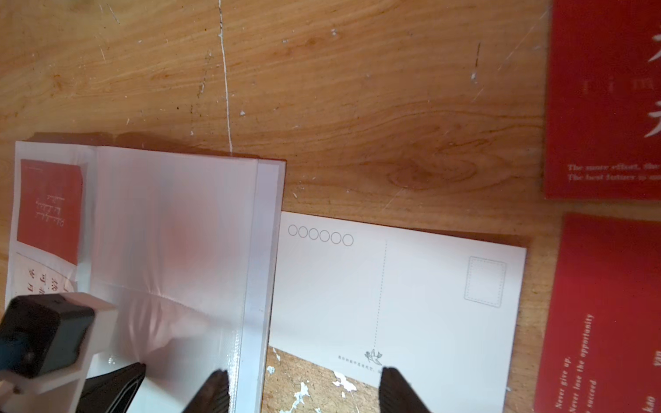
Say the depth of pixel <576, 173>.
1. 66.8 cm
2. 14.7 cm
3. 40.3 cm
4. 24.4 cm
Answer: 2
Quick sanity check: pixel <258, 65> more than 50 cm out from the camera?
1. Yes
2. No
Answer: 2
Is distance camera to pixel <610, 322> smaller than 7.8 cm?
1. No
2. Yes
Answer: 1
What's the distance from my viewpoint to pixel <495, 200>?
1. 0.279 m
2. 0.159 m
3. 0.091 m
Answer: 2
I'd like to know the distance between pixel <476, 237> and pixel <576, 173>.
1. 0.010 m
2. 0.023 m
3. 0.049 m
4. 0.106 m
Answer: 3
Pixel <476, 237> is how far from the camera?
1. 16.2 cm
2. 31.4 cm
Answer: 1
